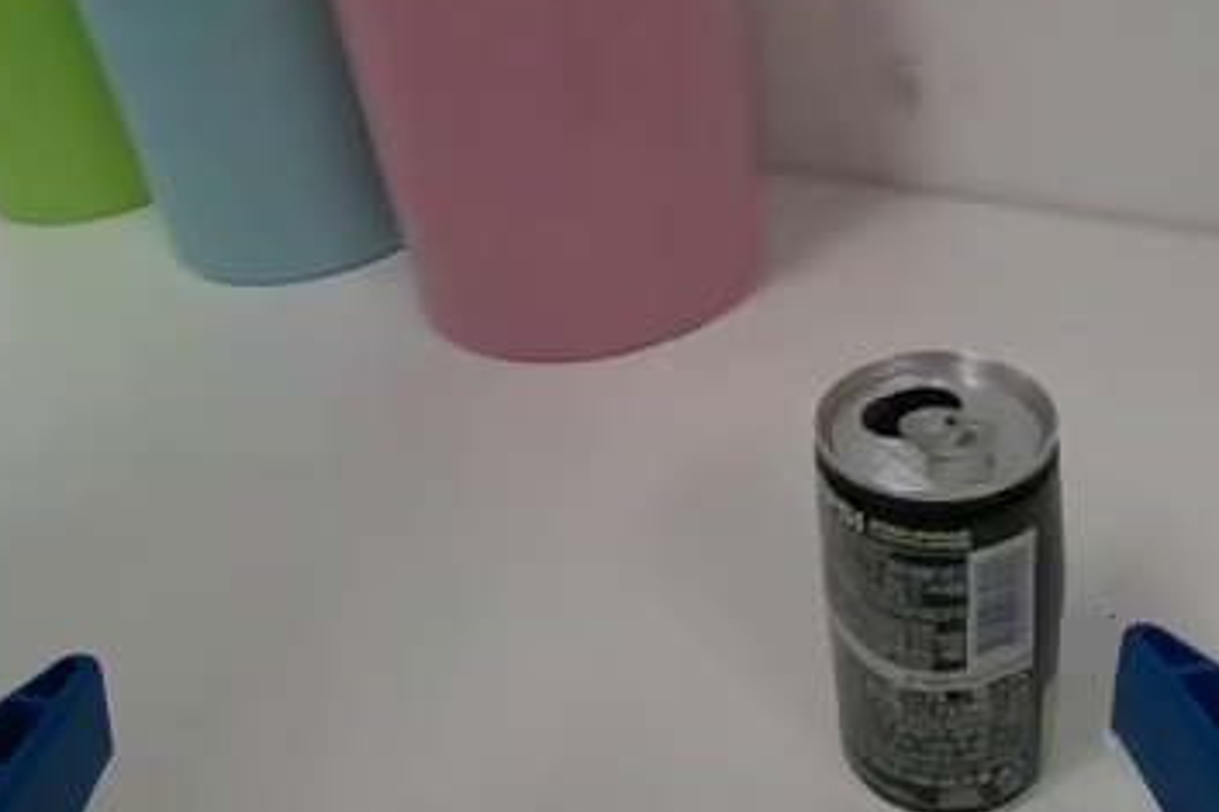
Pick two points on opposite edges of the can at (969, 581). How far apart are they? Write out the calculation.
Physical size: about 5.4 cm
Endpoints: (822, 591), (1066, 575)
Apparent size = sqrt((1066 - 822)^2 + (591 - 575)^2) = 245 px
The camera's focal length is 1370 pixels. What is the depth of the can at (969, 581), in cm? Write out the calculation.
Distance = focal length * physical size / apparent size = 1370 * 5.4 / 245 = 30.2 cm
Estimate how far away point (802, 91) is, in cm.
60.9
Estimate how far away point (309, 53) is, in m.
0.565
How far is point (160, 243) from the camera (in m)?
0.672
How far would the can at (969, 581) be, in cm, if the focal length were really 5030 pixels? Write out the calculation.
Distance = focal length * physical size / apparent size = 5030 * 5.4 / 245 = 110.9 cm
